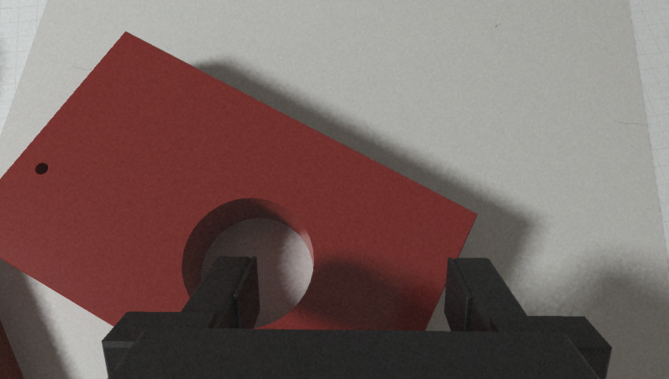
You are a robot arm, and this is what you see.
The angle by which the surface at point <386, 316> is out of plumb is 90 degrees.
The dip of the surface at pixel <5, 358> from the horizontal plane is 90 degrees.
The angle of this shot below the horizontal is 72 degrees.
